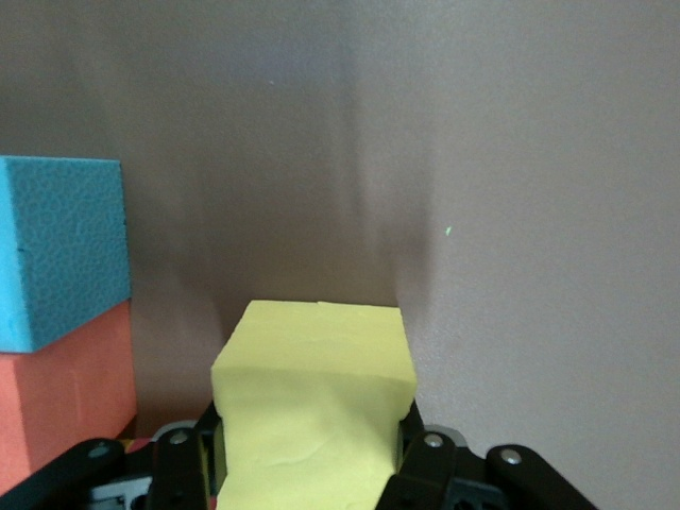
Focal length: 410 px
Compute the depth of the point at (648, 188) in camera coordinates. Round it.
=> 17 centimetres
What depth does the camera see the point at (171, 131) at? Round it.
=> 16 centimetres
So how far is the point at (485, 323) from the point at (109, 238)? Round it.
=> 16 centimetres
In this image, is the point at (38, 395) over 30 centimetres away from the camera?
=> no
Tell me the distance between the camera and the point at (485, 323). Round it.
=> 18 centimetres
What distance is the point at (111, 141) from the camera at? Round it.
=> 17 centimetres
